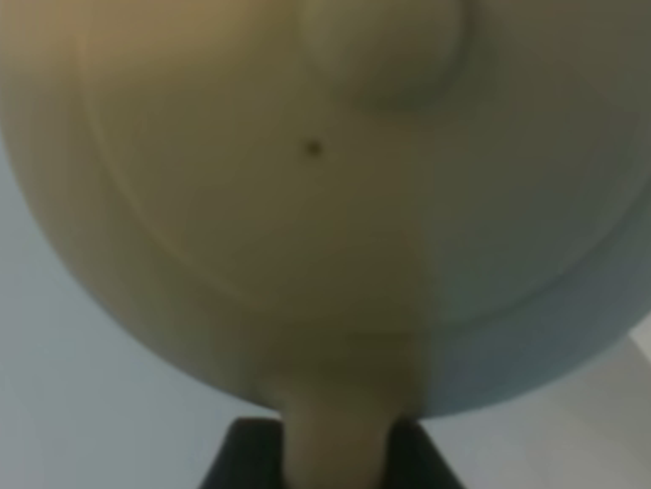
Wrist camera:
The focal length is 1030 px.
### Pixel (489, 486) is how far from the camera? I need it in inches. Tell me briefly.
14.9 inches.

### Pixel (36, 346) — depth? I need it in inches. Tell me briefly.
12.4 inches.

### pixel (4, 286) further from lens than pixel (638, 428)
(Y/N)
N

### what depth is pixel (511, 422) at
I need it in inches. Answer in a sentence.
It's 14.9 inches away.

